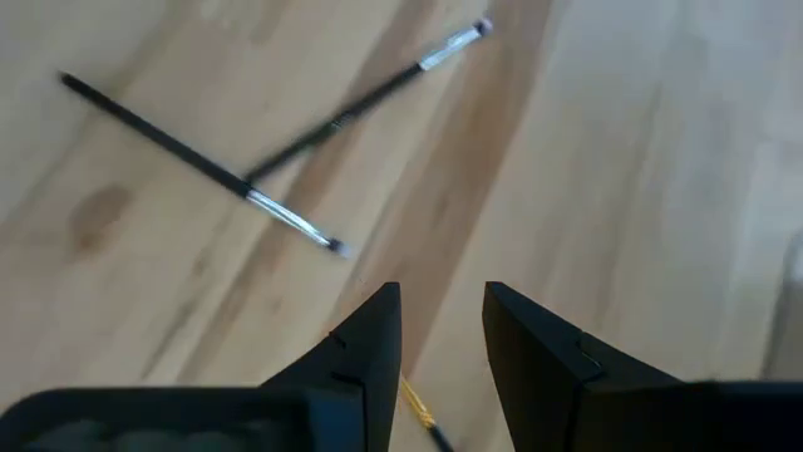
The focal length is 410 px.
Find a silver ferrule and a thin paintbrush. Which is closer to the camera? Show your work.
Silver ferrule: pixel (469, 35), depth: about 22.5 cm
Thin paintbrush: pixel (154, 133), depth: about 18.4 cm
Comparison: 18.4 < 22.5
Closer to the camera: thin paintbrush
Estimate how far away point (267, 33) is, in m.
0.208
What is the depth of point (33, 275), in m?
0.165
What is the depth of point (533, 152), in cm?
21.4
